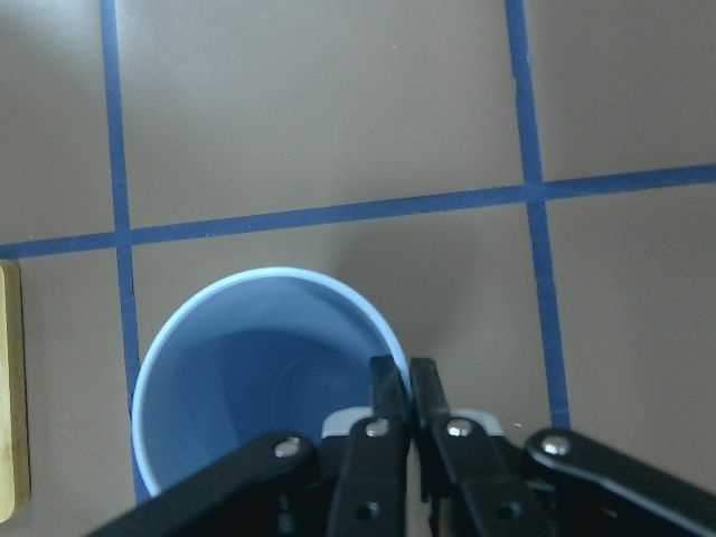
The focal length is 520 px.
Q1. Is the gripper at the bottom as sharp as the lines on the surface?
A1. No, parts of the gripper look blurrier

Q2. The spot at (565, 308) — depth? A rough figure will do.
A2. Approx. 26 cm

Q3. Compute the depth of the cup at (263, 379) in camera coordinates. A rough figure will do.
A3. Approx. 23 cm

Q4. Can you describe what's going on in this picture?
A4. A black gripper reaches in from the bottom edge, with its fingers at the rim of a blue cup seen from above. The cup is over a plain grayish-beige surface marked with a grid of blue lines. Part of a pale yellow object with rounded corners shows at the left edge.

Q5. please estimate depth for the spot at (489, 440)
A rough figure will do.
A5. Approx. 11 cm

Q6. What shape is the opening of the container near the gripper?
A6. Round, slightly oval from this angle

